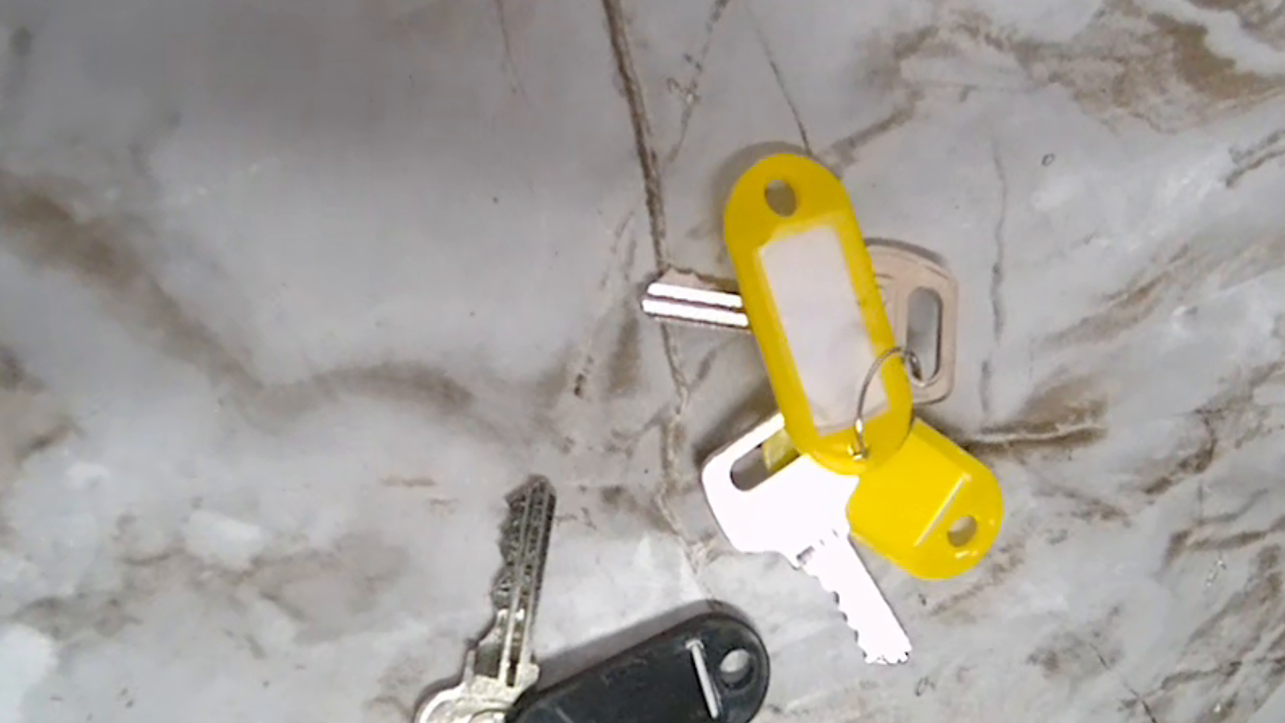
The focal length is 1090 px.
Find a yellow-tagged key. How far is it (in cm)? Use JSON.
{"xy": [807, 281], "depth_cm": 17.2}
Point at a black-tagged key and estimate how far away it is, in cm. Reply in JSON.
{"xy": [657, 701], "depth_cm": 18.6}
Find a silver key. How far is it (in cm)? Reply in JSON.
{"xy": [786, 517], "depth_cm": 18.6}
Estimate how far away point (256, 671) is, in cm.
17.0
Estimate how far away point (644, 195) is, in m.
0.17
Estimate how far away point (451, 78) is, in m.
0.16
